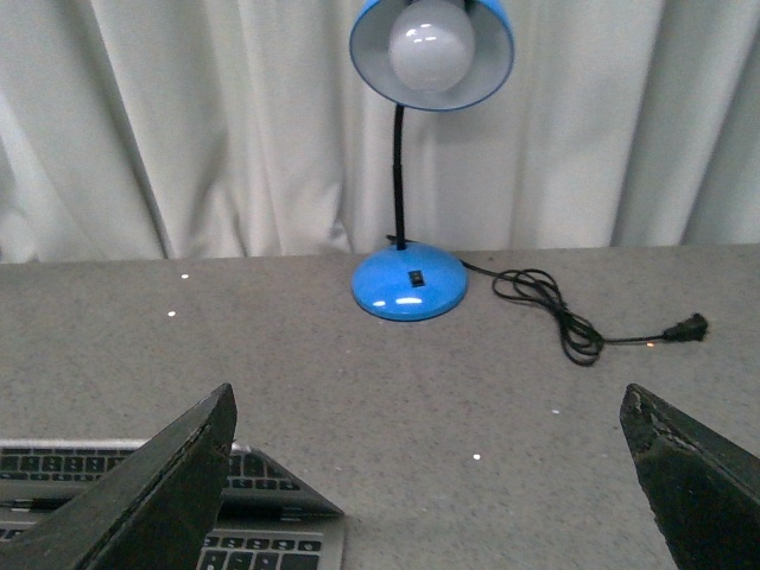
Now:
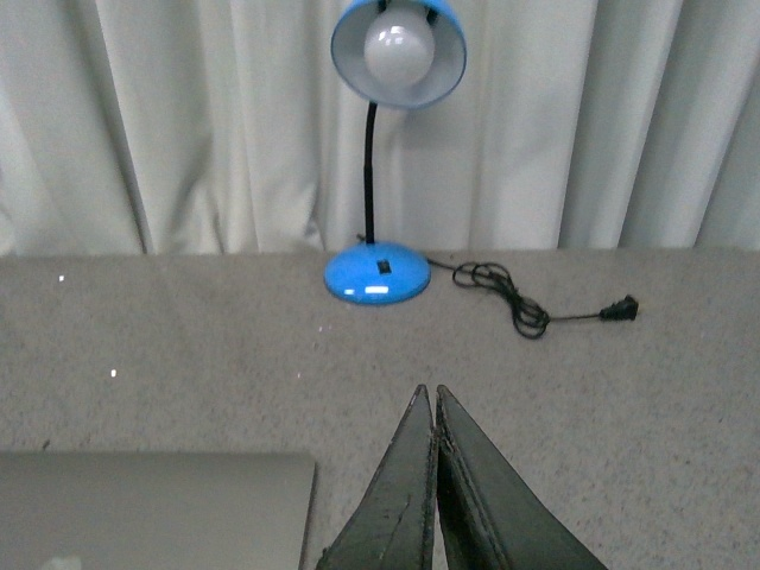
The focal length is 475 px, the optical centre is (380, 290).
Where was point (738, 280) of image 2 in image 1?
out of view
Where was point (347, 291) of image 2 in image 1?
[377, 303]
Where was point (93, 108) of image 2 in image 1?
[99, 110]
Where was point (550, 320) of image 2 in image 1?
[604, 342]
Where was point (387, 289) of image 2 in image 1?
[420, 301]
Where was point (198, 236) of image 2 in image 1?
[219, 239]
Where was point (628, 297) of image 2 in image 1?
[697, 315]
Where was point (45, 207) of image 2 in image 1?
[61, 215]
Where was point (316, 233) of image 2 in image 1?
[343, 234]
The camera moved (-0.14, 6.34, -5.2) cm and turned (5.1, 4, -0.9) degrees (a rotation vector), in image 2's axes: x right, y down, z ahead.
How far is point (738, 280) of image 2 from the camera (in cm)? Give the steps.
Match in image 1: out of view, so can't triangulate
Depth ≈ 60.5 cm
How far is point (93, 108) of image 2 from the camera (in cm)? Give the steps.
Match in image 1: (99, 110)
Lens distortion: small
Corrected for the turn = (99, 110) rotated by (-5.1, -4, 0.9) degrees = (64, 145)
Parallax in y = 145 − 108 = 37 px
Pixels from centre = 145 − 290 = -145 px
Depth = (focal length × move down − pixels from centre × move ahead) / parallax = (475 × 6.34 − (-145) × (-5.2)) / 37 = (3011.5 − 754) / 37 = 2257.5 / 37 = 61.0 cm
